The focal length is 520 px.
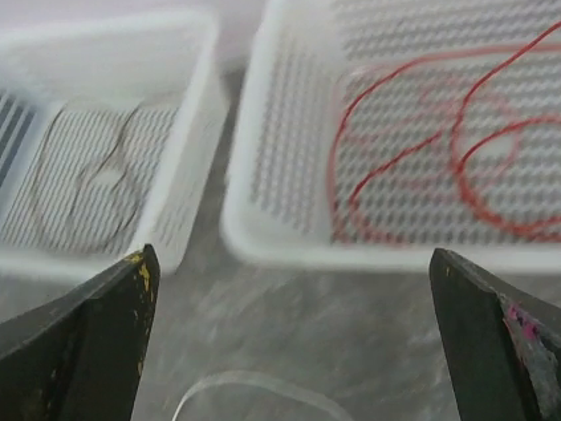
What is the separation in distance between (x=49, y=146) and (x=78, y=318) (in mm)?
595

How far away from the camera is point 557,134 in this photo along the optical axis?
0.396 m

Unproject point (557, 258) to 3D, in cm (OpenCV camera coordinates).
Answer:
(14.7, 2.5, 26.9)

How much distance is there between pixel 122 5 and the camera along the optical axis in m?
0.543

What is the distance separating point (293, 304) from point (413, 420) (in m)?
0.128

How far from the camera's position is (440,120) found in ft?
1.452

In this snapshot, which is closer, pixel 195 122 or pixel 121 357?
pixel 121 357

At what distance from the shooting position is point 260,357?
427 mm

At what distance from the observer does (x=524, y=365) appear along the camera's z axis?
88 millimetres

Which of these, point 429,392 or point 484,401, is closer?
point 484,401

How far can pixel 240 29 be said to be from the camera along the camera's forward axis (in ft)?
1.836

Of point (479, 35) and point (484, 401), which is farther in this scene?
point (479, 35)

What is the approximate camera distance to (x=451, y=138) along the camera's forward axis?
43.1 cm

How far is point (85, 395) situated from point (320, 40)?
1.388 feet

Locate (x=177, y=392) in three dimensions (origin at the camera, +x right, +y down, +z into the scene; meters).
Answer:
(-0.086, 0.152, 0.444)

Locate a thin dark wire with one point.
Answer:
[109,154]

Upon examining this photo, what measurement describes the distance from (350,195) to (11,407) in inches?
15.19

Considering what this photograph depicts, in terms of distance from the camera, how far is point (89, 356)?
0.102 m
